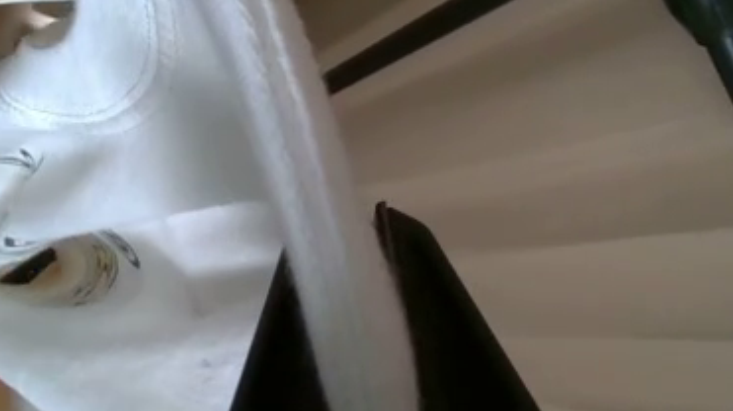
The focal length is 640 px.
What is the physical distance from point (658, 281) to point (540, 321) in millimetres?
280

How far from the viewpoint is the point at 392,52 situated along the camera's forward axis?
1.593 feet

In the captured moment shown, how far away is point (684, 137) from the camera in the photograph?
2.422ft

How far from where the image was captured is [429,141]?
39.15 inches

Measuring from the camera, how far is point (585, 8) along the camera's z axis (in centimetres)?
70.6

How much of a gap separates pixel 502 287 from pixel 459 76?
44.0cm

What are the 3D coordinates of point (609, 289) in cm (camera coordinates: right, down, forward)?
(36.8, 13.0, 98.7)

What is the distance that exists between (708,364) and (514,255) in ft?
1.061

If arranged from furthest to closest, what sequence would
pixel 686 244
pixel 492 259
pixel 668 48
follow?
pixel 492 259
pixel 686 244
pixel 668 48

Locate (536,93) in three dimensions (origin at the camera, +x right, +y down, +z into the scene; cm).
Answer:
(20.9, -13.6, 81.8)

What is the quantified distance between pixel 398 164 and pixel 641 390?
0.575 metres

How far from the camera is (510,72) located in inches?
32.13

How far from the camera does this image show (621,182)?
32.80 inches

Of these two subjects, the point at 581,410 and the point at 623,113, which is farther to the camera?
the point at 581,410

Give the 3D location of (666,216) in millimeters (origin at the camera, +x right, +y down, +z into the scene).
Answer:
(376, 16, 827)

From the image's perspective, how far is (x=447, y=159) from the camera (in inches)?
39.36

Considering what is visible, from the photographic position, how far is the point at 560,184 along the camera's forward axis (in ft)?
2.954

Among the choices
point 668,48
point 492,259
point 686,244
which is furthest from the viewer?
point 492,259

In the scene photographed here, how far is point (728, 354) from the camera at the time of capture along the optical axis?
3.058ft

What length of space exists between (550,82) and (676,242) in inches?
10.65

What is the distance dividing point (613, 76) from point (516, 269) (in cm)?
43.3
